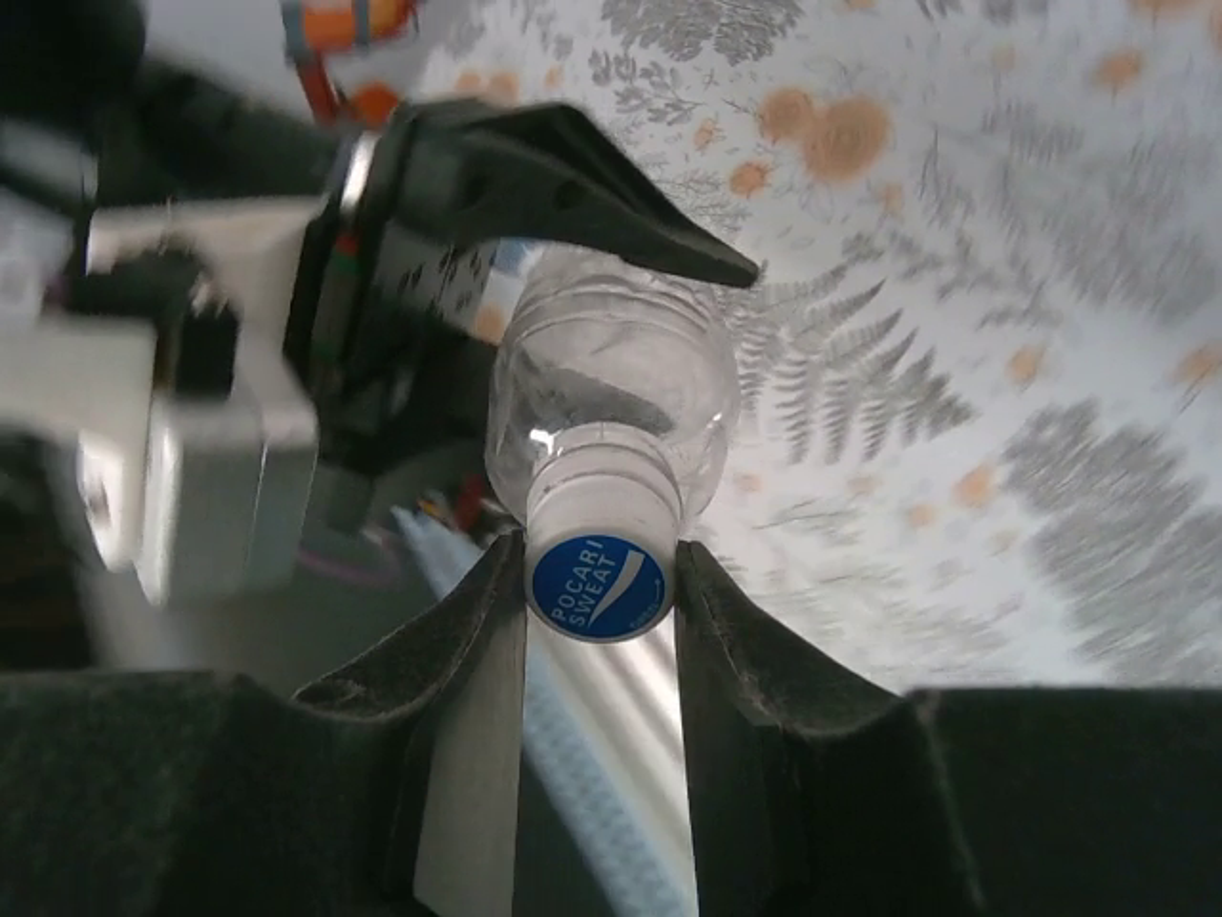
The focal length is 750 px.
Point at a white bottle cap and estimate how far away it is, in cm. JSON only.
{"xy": [604, 497], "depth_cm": 14.1}
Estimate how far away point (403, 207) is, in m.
0.189
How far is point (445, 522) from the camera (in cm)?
52.5
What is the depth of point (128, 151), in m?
0.198
